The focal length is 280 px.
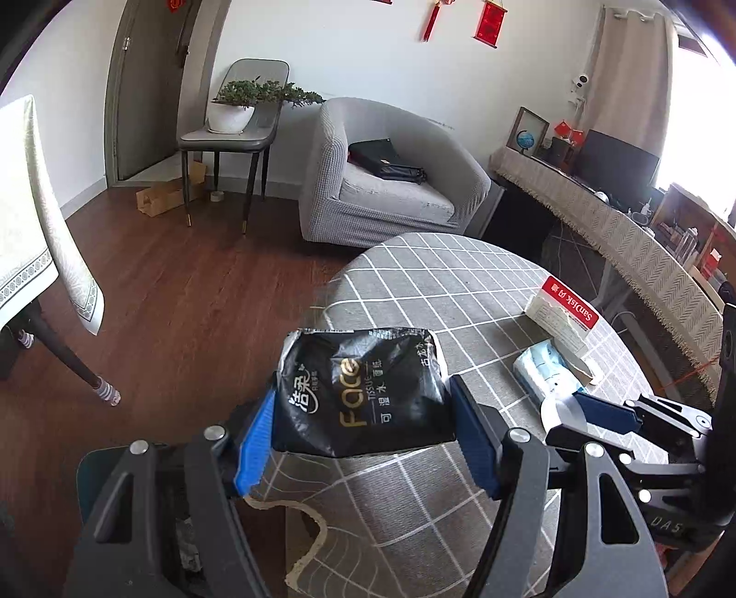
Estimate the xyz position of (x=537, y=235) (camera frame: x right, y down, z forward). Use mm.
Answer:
(1068, -430, 1494)

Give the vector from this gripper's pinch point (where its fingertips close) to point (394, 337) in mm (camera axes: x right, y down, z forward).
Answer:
(12, -21, -12)

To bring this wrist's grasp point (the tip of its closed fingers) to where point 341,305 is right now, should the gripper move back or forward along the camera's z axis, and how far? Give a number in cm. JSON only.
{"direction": "forward", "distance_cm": 8.6}

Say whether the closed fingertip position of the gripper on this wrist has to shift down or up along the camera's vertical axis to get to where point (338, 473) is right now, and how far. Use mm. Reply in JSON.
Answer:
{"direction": "down", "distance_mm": 52}

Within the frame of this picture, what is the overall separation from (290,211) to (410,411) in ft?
4.954

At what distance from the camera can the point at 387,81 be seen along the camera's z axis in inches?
45.26

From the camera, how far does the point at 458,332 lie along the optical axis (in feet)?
0.761

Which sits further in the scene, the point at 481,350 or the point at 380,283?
the point at 380,283

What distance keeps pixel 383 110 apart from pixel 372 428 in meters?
1.518

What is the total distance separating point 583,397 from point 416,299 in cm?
16.3

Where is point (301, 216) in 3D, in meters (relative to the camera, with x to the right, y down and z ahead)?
(-0.268, -0.367, 1.117)

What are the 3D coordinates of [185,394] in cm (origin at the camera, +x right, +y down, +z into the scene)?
(-46.6, 23.3, 59.5)

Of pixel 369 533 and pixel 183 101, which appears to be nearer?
pixel 369 533

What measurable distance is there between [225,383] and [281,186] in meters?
1.228

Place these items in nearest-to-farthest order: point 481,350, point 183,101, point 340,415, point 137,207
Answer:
point 340,415, point 481,350, point 137,207, point 183,101

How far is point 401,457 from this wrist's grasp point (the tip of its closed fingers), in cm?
5.3

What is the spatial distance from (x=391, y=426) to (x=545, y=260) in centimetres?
186.8

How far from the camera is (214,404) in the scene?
60.6cm

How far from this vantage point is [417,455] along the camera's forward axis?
141 millimetres

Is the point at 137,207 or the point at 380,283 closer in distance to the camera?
the point at 380,283

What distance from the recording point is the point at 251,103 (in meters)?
0.866

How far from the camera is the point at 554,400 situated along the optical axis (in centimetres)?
13.0

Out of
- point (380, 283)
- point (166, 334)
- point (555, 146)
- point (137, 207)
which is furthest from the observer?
point (555, 146)

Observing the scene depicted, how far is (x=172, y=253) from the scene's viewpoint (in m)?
0.965

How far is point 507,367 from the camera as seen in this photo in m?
0.215

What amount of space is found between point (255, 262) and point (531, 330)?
1018mm

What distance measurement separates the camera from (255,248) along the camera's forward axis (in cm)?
112.0
